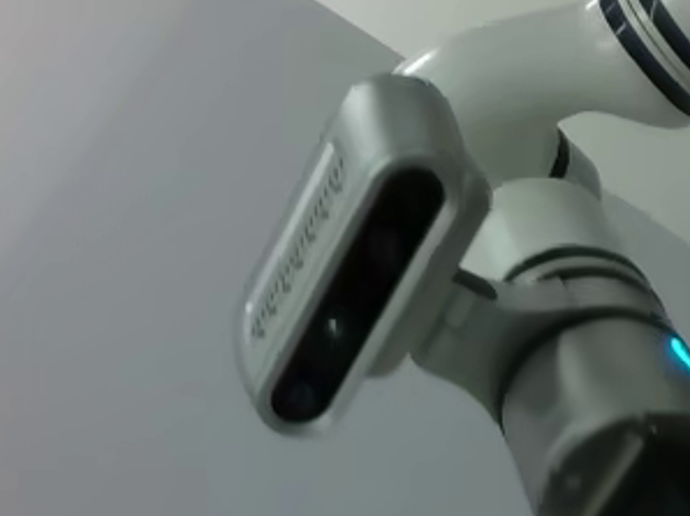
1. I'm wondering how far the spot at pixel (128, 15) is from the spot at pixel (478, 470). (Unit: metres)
0.328 m.
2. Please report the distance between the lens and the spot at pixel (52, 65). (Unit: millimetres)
817 mm.
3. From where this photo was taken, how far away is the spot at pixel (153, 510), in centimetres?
78.3 cm.
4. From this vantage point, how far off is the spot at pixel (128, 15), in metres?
0.818 m.
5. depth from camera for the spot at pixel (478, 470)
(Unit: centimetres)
77.4 cm.
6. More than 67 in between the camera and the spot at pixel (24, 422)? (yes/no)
No.
